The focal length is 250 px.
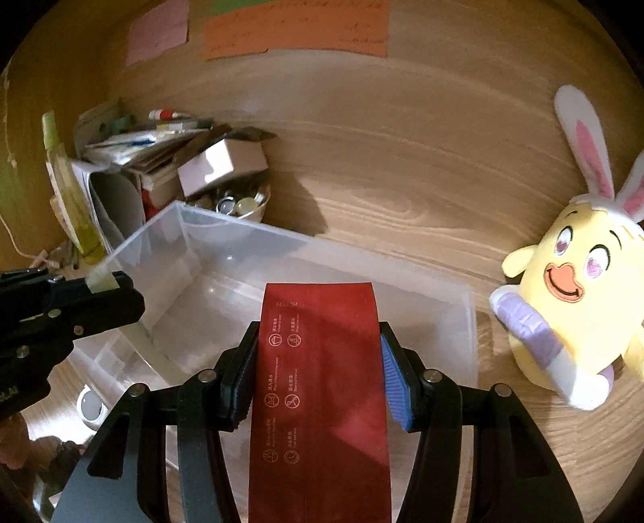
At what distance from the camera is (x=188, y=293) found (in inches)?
8.78

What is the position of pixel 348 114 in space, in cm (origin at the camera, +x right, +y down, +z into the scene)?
(3.0, -14.8, 20.7)

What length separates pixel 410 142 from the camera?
0.672 feet

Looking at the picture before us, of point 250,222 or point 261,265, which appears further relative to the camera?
point 261,265

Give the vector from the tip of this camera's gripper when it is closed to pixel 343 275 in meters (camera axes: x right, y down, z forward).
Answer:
(0.018, -0.030, 0.052)

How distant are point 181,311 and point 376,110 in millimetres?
264

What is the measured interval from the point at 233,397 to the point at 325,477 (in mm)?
45

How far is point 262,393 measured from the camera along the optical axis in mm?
87

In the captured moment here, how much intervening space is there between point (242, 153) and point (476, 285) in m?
0.299

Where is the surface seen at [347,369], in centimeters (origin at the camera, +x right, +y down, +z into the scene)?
(1.2, 4.1, 9.4)

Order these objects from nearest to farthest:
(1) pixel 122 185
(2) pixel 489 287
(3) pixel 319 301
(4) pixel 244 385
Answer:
(4) pixel 244 385 → (3) pixel 319 301 → (1) pixel 122 185 → (2) pixel 489 287

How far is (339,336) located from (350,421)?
3.7cm

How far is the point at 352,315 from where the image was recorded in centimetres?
11.1

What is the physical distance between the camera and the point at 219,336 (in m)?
0.193

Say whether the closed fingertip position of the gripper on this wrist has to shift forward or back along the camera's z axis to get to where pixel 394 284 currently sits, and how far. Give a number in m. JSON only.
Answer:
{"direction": "forward", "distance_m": 0.040}

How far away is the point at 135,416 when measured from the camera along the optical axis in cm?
4.9

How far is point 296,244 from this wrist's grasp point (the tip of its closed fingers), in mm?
73

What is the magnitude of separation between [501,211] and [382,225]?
140 mm

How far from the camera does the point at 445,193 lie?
223 mm

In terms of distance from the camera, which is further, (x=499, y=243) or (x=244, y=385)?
(x=499, y=243)

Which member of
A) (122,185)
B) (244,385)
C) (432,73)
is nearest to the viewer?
(244,385)

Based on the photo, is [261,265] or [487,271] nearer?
[261,265]

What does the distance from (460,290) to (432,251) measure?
0.129 m

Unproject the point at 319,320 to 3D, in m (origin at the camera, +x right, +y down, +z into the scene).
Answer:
(0.001, 0.024, 0.110)

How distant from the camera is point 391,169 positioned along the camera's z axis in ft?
0.752

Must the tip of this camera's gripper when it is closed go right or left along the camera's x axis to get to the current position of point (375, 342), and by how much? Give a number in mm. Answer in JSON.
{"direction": "right", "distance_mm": 24}

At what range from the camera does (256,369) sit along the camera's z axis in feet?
0.306
